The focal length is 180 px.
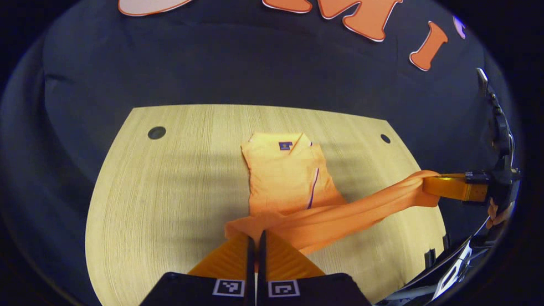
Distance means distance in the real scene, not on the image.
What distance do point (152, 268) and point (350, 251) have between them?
407mm

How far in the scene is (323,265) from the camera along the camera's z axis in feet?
0.896

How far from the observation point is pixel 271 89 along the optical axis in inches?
21.13

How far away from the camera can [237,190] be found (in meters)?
0.370

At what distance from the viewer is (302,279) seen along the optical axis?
6.5cm

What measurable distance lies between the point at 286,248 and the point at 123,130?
0.627 m

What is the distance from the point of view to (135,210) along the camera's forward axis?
284mm

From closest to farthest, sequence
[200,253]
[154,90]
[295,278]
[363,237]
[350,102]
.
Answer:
[295,278], [200,253], [363,237], [154,90], [350,102]

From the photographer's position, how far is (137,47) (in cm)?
29.3

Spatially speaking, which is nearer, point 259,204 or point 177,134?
point 259,204

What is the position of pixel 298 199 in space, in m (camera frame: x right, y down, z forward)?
(0.060, 0.115, 0.371)

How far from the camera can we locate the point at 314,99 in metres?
0.593

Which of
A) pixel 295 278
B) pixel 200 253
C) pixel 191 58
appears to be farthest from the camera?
pixel 191 58

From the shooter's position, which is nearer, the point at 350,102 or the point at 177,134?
the point at 177,134

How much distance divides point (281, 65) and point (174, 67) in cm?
30.8

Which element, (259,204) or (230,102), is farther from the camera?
(230,102)

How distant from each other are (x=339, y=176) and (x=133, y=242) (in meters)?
0.526

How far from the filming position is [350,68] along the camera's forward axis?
1.441 ft

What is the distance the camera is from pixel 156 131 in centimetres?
45.8

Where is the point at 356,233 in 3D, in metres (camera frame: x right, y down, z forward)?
(0.198, 0.205, 0.334)

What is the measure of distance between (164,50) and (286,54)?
1.105 ft

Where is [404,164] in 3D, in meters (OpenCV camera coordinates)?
(0.517, 0.045, 0.545)
